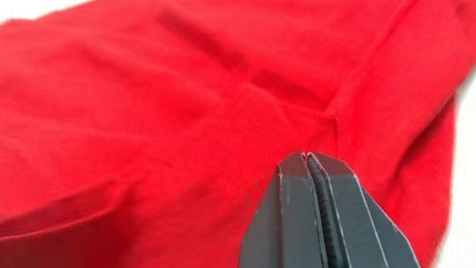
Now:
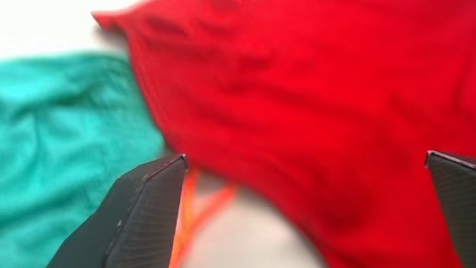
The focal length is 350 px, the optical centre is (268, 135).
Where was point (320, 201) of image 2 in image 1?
hidden
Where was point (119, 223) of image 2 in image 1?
on the gripper
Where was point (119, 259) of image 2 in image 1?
on the gripper
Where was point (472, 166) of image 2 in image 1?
on the gripper
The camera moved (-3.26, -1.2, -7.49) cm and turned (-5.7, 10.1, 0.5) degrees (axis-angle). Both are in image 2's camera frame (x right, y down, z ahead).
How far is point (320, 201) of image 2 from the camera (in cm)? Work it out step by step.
Match in image 1: hidden, so can't triangulate
Depth ≈ 19.8 cm
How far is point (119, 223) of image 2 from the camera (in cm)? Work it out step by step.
Match in image 1: it moves with the camera, so can't triangulate
Depth ≈ 6.2 cm
